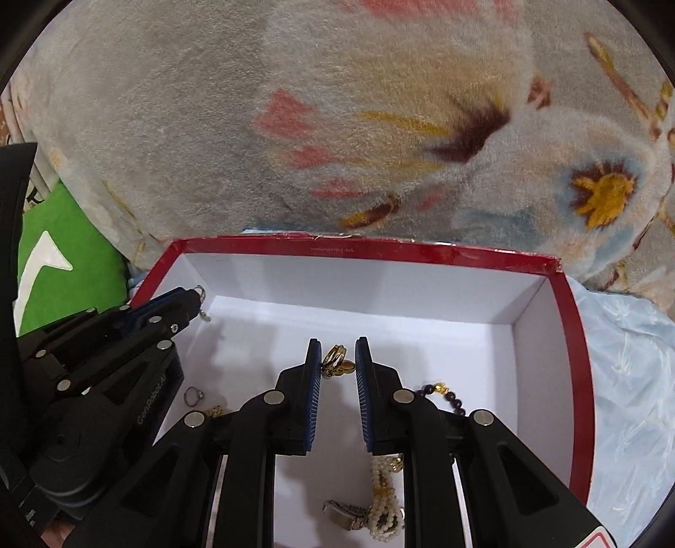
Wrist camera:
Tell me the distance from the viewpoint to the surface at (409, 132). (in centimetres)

~13 cm.

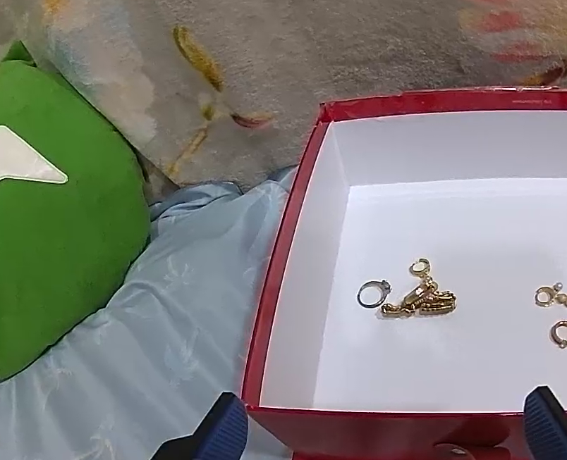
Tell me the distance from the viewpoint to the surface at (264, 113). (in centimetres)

~39 cm.

